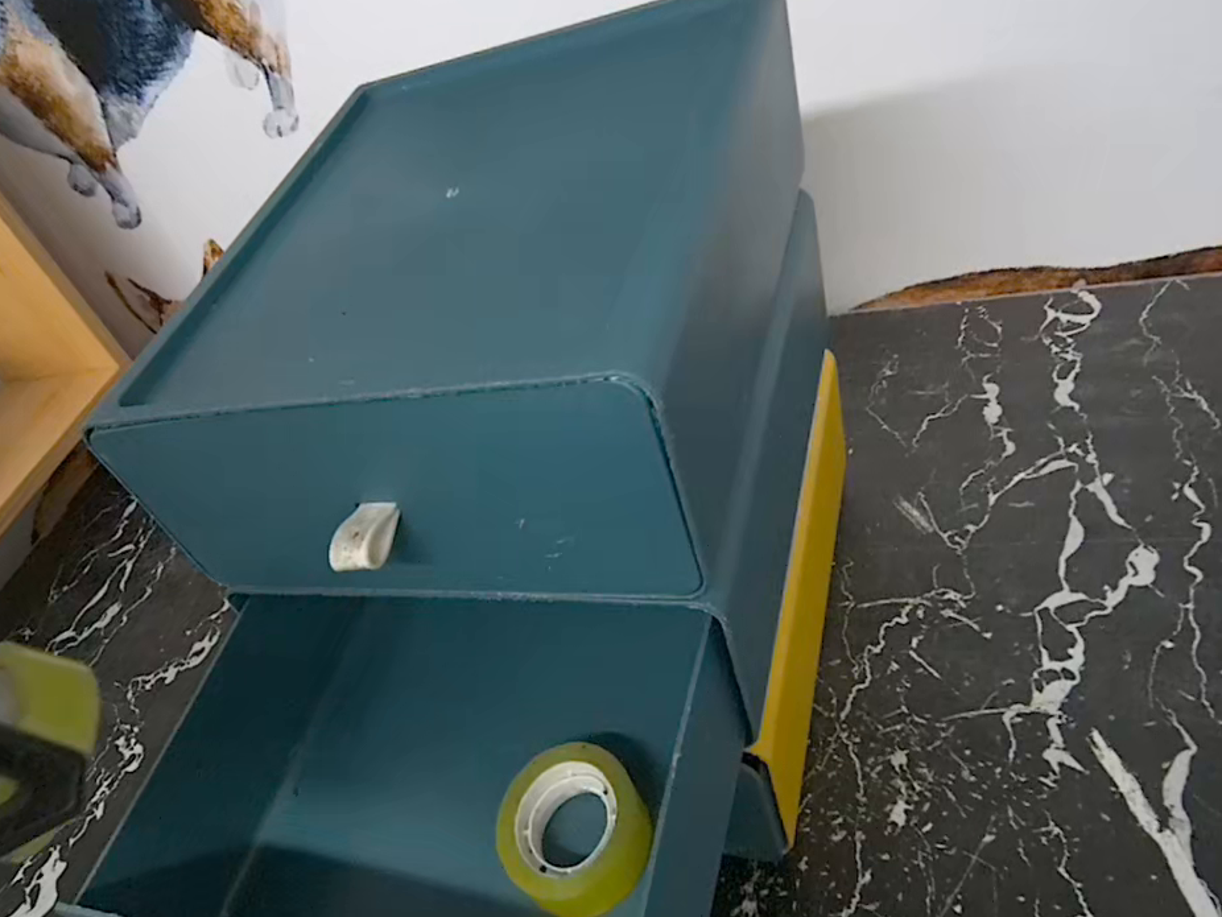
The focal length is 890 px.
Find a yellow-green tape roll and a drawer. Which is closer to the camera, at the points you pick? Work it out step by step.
Yellow-green tape roll: pixel (590, 887), depth ≈ 27.0 cm
Drawer: pixel (300, 866), depth ≈ 33.1 cm
Comparison: 27.0 < 33.1
Closer to the camera: yellow-green tape roll
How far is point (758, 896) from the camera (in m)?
0.34
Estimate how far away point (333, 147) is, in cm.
35.6
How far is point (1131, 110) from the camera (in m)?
0.44
